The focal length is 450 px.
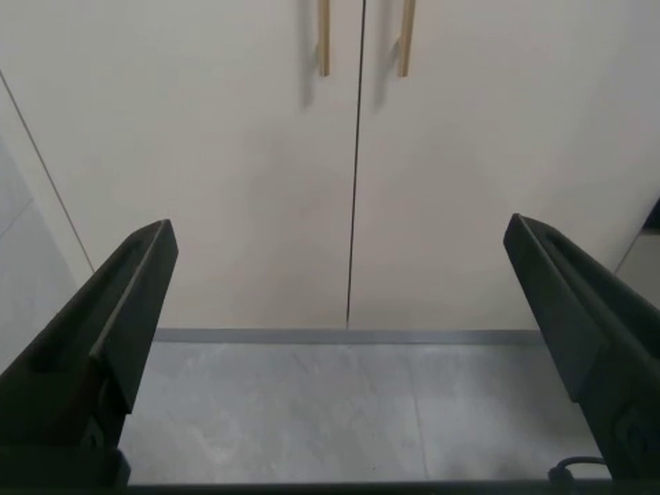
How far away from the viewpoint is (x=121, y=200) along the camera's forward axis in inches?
24.48

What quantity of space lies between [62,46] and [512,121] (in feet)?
1.723

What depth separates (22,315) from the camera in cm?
59.4

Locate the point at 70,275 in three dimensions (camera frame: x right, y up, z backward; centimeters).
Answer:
(-42.7, -4.7, -71.8)

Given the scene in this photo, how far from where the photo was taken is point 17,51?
484 mm

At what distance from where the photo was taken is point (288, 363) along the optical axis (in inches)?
34.75

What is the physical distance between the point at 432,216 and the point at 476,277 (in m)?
0.154

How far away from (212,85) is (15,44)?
0.218 metres

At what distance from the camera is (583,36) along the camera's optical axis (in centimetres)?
48.4

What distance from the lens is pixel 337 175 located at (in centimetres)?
60.3

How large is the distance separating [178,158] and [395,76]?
291 millimetres

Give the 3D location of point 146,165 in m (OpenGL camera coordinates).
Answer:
(-0.243, 0.109, -0.586)

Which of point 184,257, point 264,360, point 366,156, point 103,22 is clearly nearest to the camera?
point 103,22

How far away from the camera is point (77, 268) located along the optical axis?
28.11 inches

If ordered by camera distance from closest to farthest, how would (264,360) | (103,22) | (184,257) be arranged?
(103,22) < (184,257) < (264,360)

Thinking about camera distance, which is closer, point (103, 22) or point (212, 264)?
point (103, 22)

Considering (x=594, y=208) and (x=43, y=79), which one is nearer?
(x=43, y=79)

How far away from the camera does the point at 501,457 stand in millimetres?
771

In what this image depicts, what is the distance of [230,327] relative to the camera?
2.687ft

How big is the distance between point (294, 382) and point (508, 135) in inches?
22.48

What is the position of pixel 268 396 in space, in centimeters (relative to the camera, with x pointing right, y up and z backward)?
(-11.5, -28.0, -83.5)

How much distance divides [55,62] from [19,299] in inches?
12.51
